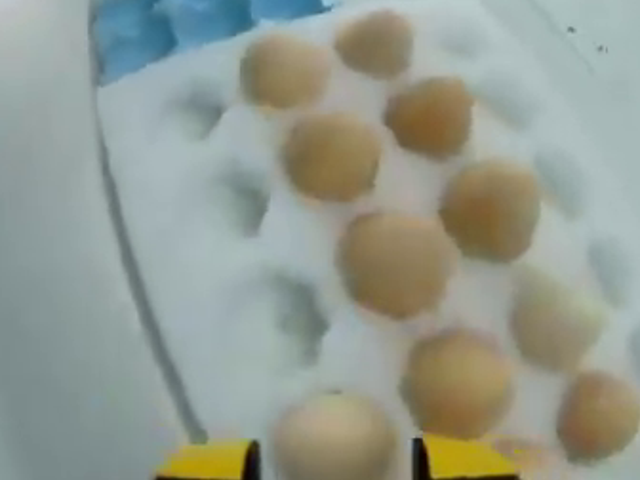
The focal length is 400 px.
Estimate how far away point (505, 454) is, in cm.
12.6
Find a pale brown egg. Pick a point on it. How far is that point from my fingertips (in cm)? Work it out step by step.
Where the fingertips would meet: pixel (369, 414), depth ~ 12.8 cm
Pale brown egg: pixel (397, 258), depth ~ 14.5 cm
Ahead = object depth - fingertip depth = 14.5 - 12.8 = 1.7 cm
Right of the fingertips ~ 1.1 cm
Down from the fingertips ~ -5.3 cm
Straight-line distance = sqrt(ahead**2 + right**2 + down**2) = sqrt(1.7**2 + 1.1**2 + (-5.3)**2) = 5.7 cm
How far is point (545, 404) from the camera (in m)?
0.137
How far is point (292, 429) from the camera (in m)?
0.131
